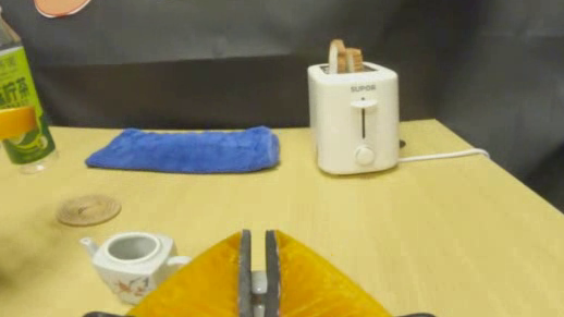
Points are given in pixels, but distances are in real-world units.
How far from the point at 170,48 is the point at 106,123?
1.053 feet

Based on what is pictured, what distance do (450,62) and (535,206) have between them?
0.419m

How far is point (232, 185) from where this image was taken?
521 mm

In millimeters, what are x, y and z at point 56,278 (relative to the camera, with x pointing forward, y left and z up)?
(283, 222, -156)

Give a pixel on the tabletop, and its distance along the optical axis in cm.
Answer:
(436, 226), 36.2 cm

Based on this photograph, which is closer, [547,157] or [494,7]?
[494,7]

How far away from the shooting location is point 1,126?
0.797 ft

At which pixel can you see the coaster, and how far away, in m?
(87, 210), 0.423 m

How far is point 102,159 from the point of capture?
592 mm

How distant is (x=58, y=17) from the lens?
0.788 metres

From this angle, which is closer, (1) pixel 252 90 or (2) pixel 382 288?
(2) pixel 382 288

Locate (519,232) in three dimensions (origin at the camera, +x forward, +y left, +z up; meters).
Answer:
(0.308, -0.256, -0.109)

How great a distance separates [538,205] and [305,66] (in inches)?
21.12

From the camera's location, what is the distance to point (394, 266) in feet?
1.009

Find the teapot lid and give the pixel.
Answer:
(258,280)

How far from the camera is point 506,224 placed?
12.96 inches

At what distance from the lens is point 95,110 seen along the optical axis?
0.859 m

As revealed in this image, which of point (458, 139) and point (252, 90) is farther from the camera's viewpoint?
point (252, 90)

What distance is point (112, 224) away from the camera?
39.9 cm

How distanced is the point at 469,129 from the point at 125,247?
0.700m
